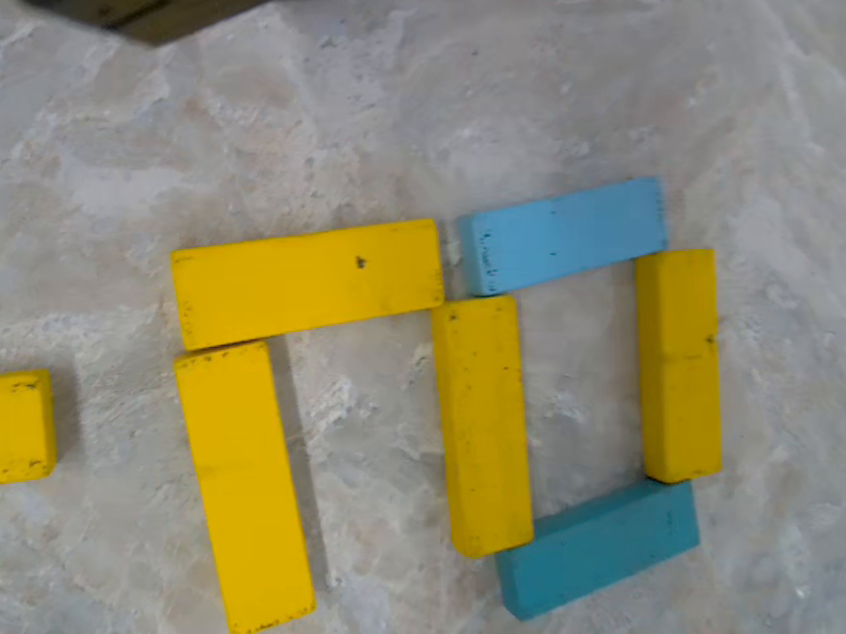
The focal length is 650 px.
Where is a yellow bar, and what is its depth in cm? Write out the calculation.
Pixel: (269, 288)
Edges: (179, 301), (441, 267)
Size in pixels = sqrt((441 - 179)^2 + (301 - 267)^2) = 264 px
Real size ≈ 9.0 cm
Distance = focal length * real size / size in pixels = 650 * 9.0 / 264 = 22.2 cm
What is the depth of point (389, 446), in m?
0.25
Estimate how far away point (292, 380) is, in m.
0.23
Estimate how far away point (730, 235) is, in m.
0.30
